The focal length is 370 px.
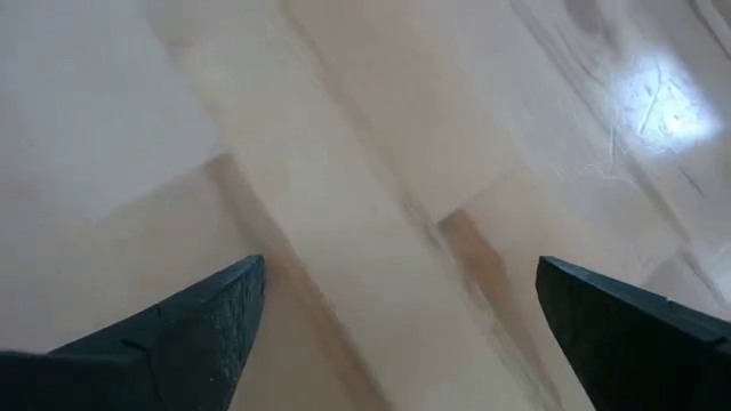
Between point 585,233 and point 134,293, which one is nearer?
point 134,293

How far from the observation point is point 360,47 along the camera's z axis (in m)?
0.133

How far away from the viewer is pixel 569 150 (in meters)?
0.143

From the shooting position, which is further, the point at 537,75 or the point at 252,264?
the point at 537,75

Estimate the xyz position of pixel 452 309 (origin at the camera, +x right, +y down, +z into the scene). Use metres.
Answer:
(0.027, 0.034, 0.123)

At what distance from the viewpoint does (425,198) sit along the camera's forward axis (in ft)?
0.419

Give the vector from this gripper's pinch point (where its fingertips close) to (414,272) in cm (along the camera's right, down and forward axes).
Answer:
(0.4, 0.3, 1.3)

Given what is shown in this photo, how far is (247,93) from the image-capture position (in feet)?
0.400

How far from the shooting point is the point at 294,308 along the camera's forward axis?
0.371 feet

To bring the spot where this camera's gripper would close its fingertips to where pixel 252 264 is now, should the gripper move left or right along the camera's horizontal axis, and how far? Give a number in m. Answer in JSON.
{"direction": "left", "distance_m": 0.042}

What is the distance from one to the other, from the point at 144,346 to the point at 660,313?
9.2 cm

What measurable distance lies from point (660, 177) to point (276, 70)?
15.5 cm

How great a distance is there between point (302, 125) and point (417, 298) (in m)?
0.069

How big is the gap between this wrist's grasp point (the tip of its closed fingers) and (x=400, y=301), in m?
0.016

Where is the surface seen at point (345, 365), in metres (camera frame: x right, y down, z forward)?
(-0.008, 0.049, 0.113)

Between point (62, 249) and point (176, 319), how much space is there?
6.3 centimetres

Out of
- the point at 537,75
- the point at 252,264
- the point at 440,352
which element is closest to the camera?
the point at 252,264

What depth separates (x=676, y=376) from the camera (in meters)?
0.064

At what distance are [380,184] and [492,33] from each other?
0.078m

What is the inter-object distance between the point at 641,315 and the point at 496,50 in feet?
0.360

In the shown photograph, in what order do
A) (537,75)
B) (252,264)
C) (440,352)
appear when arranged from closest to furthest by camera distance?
(252,264), (440,352), (537,75)

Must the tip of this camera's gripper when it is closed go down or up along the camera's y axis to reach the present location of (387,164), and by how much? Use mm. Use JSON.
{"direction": "up", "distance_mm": 32}

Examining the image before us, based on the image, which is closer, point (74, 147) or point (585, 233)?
point (74, 147)

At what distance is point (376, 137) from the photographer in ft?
0.420

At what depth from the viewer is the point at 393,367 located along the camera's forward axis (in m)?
0.116

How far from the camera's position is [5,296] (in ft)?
0.325

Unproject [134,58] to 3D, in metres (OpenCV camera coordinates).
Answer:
(-0.075, -0.047, 0.117)
